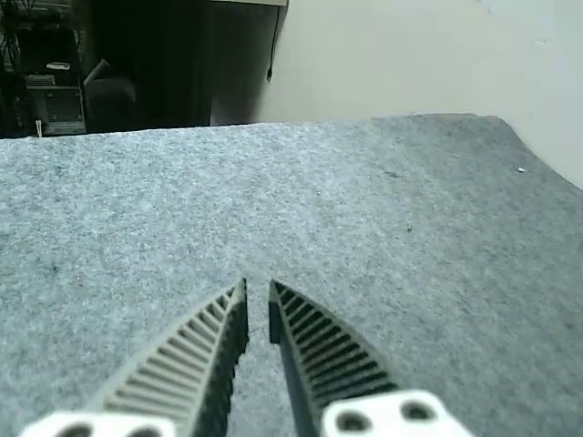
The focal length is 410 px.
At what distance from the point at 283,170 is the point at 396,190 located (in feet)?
0.347

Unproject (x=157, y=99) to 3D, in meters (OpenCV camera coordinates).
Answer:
(-0.344, -0.311, 1.065)

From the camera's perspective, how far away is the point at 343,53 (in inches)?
31.83

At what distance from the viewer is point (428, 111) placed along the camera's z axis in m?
0.639

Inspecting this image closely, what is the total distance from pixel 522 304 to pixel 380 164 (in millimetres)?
181

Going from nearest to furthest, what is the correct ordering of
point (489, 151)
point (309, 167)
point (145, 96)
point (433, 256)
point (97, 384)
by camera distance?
point (97, 384)
point (433, 256)
point (309, 167)
point (489, 151)
point (145, 96)

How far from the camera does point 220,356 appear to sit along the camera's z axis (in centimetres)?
9.8

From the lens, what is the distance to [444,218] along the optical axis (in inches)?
14.05

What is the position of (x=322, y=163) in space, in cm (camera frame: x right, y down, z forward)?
(3.1, -5.5, 39.6)

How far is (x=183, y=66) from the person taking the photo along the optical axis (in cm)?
100.6

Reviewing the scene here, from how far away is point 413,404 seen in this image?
77 millimetres

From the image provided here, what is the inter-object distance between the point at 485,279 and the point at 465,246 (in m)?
0.034

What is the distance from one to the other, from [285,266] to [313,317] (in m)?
0.174

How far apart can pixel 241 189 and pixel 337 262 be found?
106mm

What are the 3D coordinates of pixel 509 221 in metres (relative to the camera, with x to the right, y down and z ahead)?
(0.197, 0.002, 0.371)

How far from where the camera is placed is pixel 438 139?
1.563 feet

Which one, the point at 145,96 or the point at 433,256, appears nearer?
the point at 433,256

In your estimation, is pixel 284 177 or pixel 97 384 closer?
pixel 97 384

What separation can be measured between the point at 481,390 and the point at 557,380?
0.055m

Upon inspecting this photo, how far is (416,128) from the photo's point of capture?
1.605 feet

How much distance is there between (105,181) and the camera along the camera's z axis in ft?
1.062

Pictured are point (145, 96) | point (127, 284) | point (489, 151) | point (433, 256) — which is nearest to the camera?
point (127, 284)
